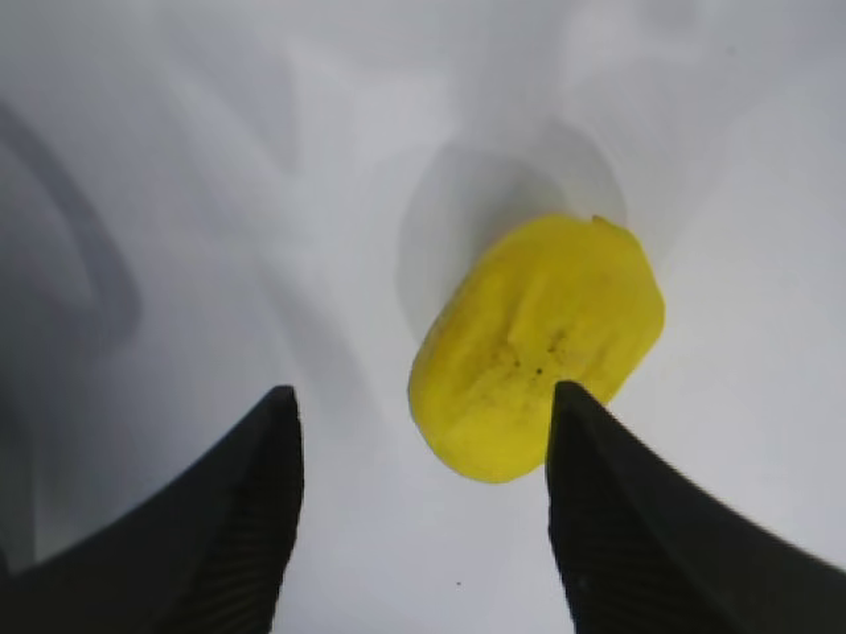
Q: Give me the range from the camera to the lemon. Give it in meters.
A: 0.140 m, roughly.
Q: Does the lemon have a width larger than 0.06 m?
A: No.
Q: How long is the lemon (meters)?
A: Roughly 0.070 m at its longest.
